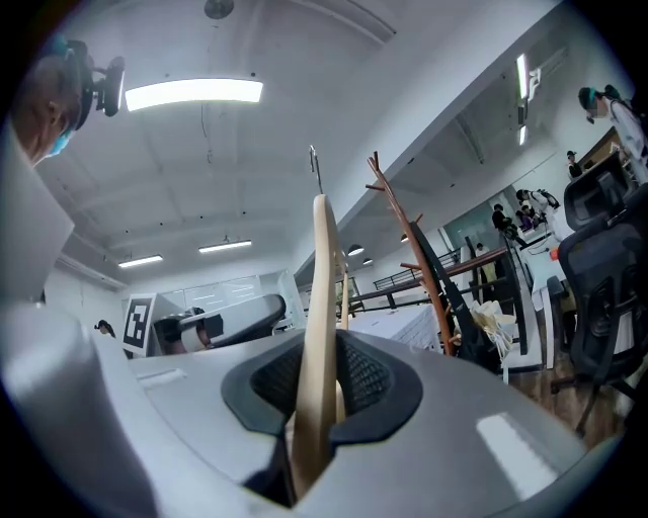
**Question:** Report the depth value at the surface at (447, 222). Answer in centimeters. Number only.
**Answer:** 483.2

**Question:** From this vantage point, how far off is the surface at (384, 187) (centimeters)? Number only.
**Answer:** 63.0

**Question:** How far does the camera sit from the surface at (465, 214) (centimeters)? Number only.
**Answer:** 436.3

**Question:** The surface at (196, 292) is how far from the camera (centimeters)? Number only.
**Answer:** 334.6

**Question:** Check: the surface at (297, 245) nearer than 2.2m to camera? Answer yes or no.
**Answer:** no

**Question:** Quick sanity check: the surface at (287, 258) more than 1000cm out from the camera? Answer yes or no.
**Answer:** no

